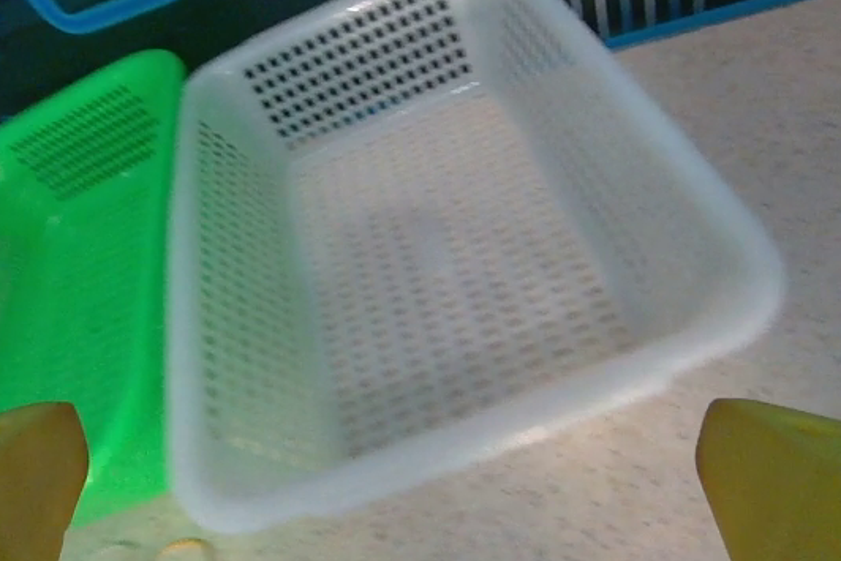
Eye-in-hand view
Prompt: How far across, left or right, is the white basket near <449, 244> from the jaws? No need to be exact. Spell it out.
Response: four centimetres to the right

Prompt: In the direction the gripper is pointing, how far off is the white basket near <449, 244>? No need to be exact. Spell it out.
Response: twenty-nine centimetres

